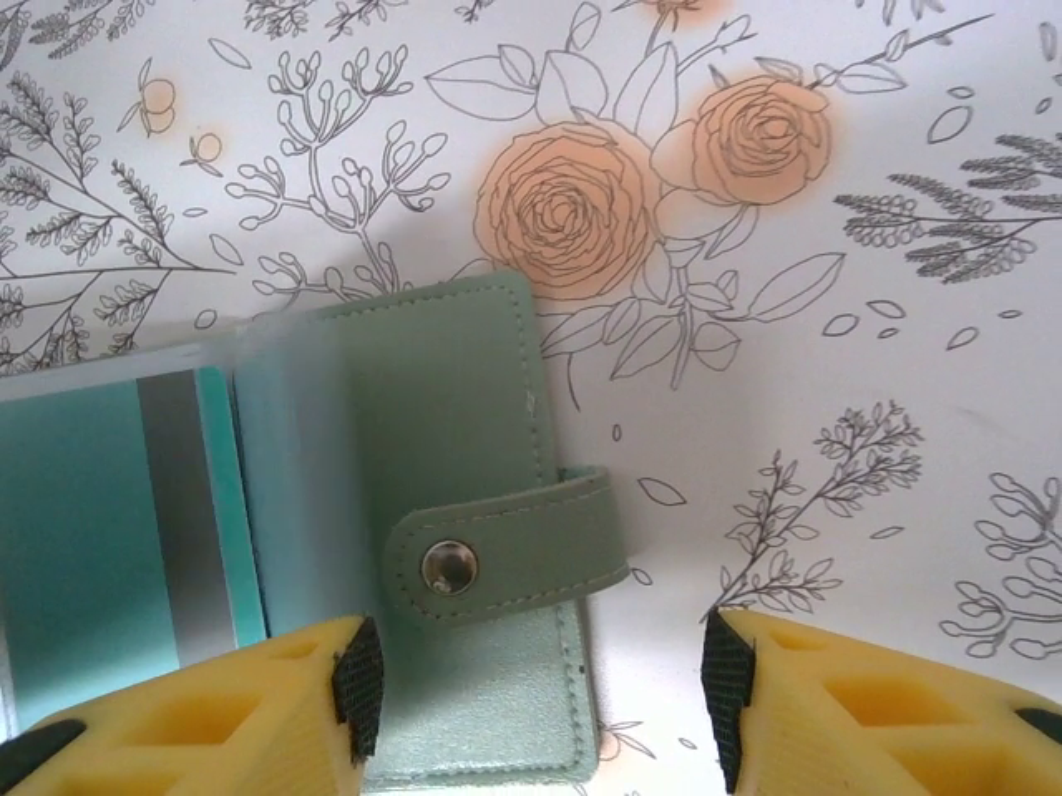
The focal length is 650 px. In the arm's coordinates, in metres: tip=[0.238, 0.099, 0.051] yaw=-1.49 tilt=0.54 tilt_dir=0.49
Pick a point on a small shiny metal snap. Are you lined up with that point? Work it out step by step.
Small shiny metal snap: at (448, 567)
Where the gripper would land: (579, 593)
Gap right in the image ≈ -0.024 m
Gap up in the image ≈ 0.006 m
Image right, in the arm's axes = (cos(yaw), sin(yaw)) = (cos(-1.49), sin(-1.49)) = (0.081, -0.997)
Image up, in the arm's axes = (-sin(yaw), cos(yaw)) = (0.997, 0.081)
Move = gap right · image right + gap up · image up = -0.024 · (0.081, -0.997) + 0.006 · (0.997, 0.081) = (0.004, 0.024) m
Target = tip + move = (0.238, 0.099) + (0.004, 0.024) = (0.242, 0.123) m
Length of the move = √(0.004² + 0.024²) = 0.024 m
Lined up (within 0.02 m)? 0.024 ≥ 0.02, so no
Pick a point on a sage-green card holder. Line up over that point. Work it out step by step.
Sage-green card holder: at (415, 504)
Where the gripper would land: (579, 593)
Gap right in the image ≈ -0.035 m
Gap up in the image ≈ 0.017 m
Image right, in the arm's axes = (cos(yaw), sin(yaw)) = (cos(-1.49), sin(-1.49)) = (0.081, -0.997)
Image up, in the arm's axes = (-sin(yaw), cos(yaw)) = (0.997, 0.081)
Move = gap right · image right + gap up · image up = -0.035 · (0.081, -0.997) + 0.017 · (0.997, 0.081) = (0.014, 0.036) m
Target = tip + move = (0.238, 0.099) + (0.014, 0.036) = (0.252, 0.135) m
Length of the move = √(0.014² + 0.036²) = 0.039 m
Lined up already (within 0.02 m)? 0.039 ≥ 0.02, so no
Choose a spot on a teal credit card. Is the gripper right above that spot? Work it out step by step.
Teal credit card: at (130, 581)
Where the gripper would land: (579, 593)
Gap right in the image ≈ -0.095 m
Gap up in the image ≈ 0.002 m
Image right, in the arm's axes = (cos(yaw), sin(yaw)) = (cos(-1.49), sin(-1.49)) = (0.081, -0.997)
Image up, in the arm's axes = (-sin(yaw), cos(yaw)) = (0.997, 0.081)
Move = gap right · image right + gap up · image up = -0.095 · (0.081, -0.997) + 0.002 · (0.997, 0.081) = (-0.006, 0.095) m
Target = tip + move = (0.238, 0.099) + (-0.006, 0.095) = (0.232, 0.194) m
Length of the move = √((-0.006)² + 0.095²) = 0.095 m
Lined up (within 0.02 m)? 0.095 ≥ 0.02, so no
